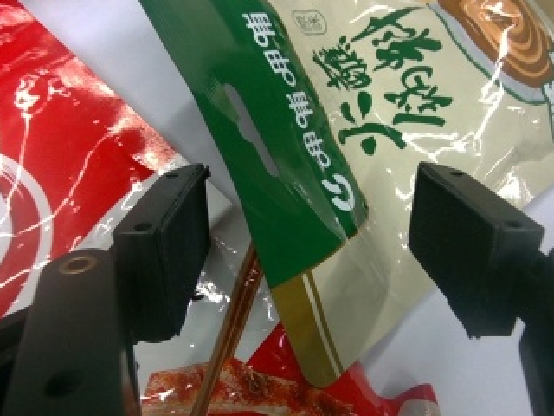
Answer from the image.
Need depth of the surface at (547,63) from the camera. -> About 14.3 cm from the camera.
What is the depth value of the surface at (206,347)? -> Depth: 10.0 cm.
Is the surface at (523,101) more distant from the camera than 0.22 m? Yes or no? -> No
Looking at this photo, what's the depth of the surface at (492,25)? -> Estimated at 14.3 cm.
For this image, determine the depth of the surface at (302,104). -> Maybe 10.5 cm.
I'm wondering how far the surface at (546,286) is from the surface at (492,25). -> My estimate is 12.2 cm.
